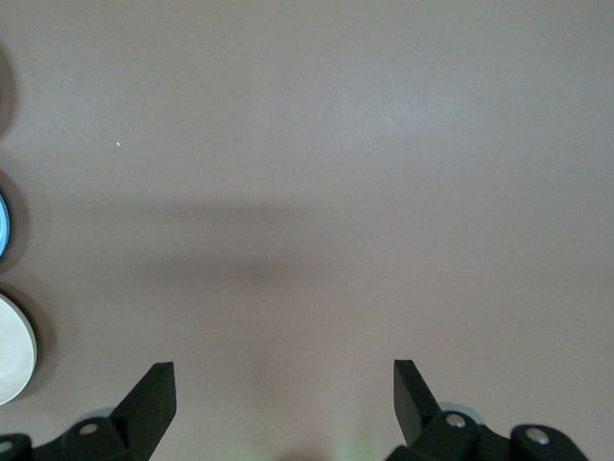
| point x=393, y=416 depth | 62.9 cm |
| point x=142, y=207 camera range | 56.9 cm |
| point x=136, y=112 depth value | 53.9 cm |
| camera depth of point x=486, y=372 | 60.4 cm |
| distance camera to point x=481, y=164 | 53.5 cm |
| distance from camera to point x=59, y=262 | 59.3 cm |
